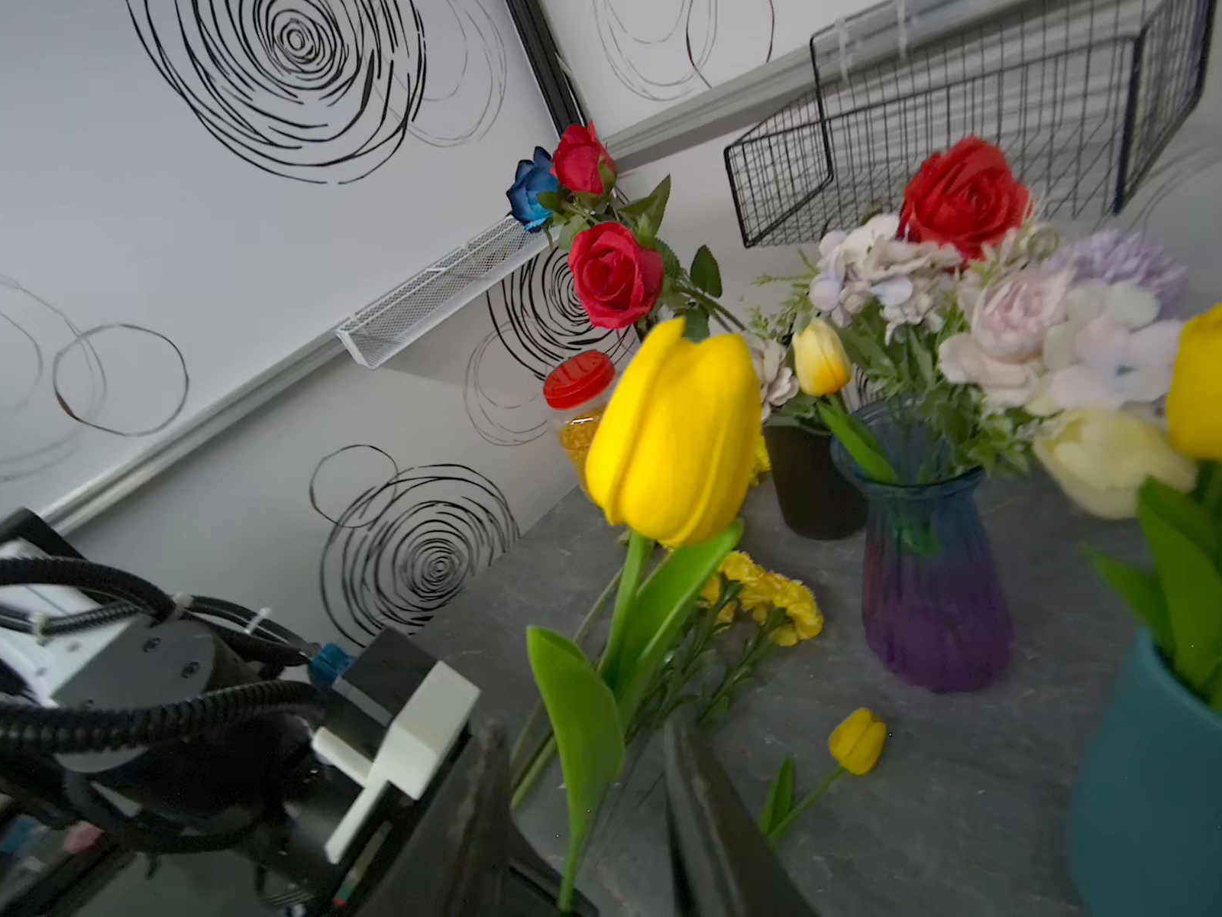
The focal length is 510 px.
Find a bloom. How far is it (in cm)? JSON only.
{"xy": [670, 456], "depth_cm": 10.3}
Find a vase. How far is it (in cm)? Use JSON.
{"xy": [1169, 845], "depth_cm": 22.7}
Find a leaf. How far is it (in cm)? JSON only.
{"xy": [706, 281], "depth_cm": 41.6}
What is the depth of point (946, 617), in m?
0.376
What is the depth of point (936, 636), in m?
0.387
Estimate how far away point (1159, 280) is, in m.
0.247
